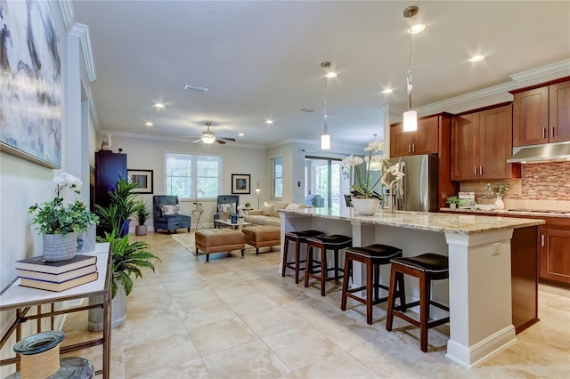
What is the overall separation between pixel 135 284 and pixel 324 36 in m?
3.58

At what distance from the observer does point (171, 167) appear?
852 centimetres

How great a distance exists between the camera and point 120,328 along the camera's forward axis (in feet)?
7.89

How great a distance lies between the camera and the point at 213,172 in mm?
9188

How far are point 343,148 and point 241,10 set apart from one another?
25.0ft

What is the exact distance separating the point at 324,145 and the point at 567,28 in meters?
2.62

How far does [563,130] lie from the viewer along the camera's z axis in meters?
3.40

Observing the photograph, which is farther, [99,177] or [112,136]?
[112,136]

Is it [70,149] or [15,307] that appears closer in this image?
[15,307]

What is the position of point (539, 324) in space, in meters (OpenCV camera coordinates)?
(2.21, 1.17, 2.49)

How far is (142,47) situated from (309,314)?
10.7ft

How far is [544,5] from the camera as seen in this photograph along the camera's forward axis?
94.9 inches

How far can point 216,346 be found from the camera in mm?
2139

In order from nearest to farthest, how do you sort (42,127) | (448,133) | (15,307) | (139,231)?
1. (15,307)
2. (42,127)
3. (448,133)
4. (139,231)

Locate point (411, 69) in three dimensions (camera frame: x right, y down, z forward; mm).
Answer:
(1629, -1537, 3676)

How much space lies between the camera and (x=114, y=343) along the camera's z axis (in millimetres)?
2182

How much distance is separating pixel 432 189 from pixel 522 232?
2.31m

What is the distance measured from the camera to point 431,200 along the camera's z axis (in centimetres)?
455

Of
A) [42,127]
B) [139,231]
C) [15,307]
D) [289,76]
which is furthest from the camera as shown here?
[139,231]

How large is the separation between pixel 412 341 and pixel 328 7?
109 inches

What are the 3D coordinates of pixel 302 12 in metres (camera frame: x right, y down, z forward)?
(0.15, -1.54, 2.48)

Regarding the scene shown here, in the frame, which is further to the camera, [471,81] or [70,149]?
[471,81]

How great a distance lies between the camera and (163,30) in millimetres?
2770
